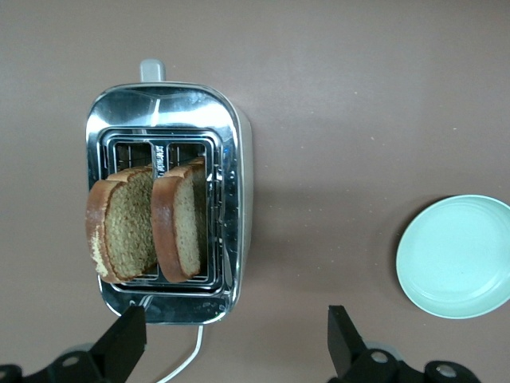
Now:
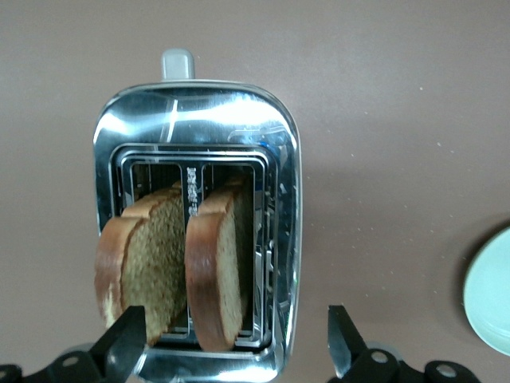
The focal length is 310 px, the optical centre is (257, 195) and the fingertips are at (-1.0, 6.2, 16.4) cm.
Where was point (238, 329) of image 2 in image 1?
[195, 271]
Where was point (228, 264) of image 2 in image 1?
[185, 216]
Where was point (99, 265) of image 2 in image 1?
[88, 212]
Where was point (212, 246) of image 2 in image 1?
[170, 197]
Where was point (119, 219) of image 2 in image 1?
[104, 181]
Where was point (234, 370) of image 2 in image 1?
[193, 306]
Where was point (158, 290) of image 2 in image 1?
[134, 240]
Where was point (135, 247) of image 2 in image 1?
[115, 201]
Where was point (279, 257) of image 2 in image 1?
[225, 213]
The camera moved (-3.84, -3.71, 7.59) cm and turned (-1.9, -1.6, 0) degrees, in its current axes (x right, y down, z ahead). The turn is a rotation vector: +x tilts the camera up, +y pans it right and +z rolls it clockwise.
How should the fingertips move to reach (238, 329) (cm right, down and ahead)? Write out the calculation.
Match in image 1: (195, 271)
Lens distortion: small
With the camera's turn undone = (195, 271) rotated by (1.9, 1.6, 0) degrees = (204, 260)
Disparity in y = 260 − 329 = -69 px
Pixels from centre = 260 − 195 = 65 px
Depth = (focal length × move down − pixels from centre × move ahead) ÷ disparity = (310 × (-3.71) − 65 × 7.59) ÷ (-69) = (-1150.1 − 493.35) ÷ (-69) = -1643.45 ÷ (-69) = 23.8 cm
Right of the camera = (x − centre x) × depth ÷ focal length = (238 − 257) × 23.8 ÷ 310 = -1.5 cm
Down from the camera = (y − centre y) × depth ÷ focal length = (329 − 195) × 23.8 ÷ 310 = 10.3 cm
From the fingertips = (right, down, depth) − fingertips = (-1.5, 10.3, 23.8) − (-1.0, 6.2, 16.4) = (-0.5, 4.1, 7.4) cm
Between the fingers? no
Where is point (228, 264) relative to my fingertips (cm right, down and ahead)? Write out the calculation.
Match in image 1: (185, 216)
Lens distortion: small
With the camera's turn undone = (185, 216) rotated by (1.9, 1.6, 0) degrees = (194, 206)
Disparity in y = 206 − 264 = -58 px
Pixels from centre = 206 − 195 = 11 px
Depth = (focal length × move down − pixels from centre × move ahead) ÷ disparity = (310 × (-3.71) − 11 × 7.59) ÷ (-58) = (-1150.1 − 83.49) ÷ (-58) = -1233.59 ÷ (-58) = 21.3 cm
Right of the camera = (x − centre x) × depth ÷ focal length = (228 − 257) × 21.3 ÷ 310 = -2.0 cm
Down from the camera = (y − centre y) × depth ÷ focal length = (264 − 195) × 21.3 ÷ 310 = 4.7 cm
From the fingertips = (right, down, depth) − fingertips = (-2.0, 4.7, 21.3) − (-1.0, 6.2, 16.4) = (-1.0, -1.5, 4.9) cm
Between the fingers? no
